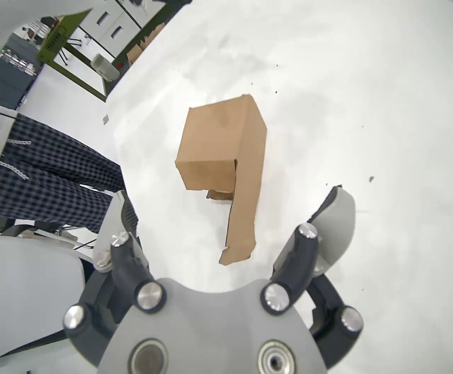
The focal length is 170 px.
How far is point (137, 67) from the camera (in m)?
0.490
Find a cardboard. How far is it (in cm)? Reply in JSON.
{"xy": [221, 153], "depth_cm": 17.1}
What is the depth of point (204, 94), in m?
0.332
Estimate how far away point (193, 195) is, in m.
0.284
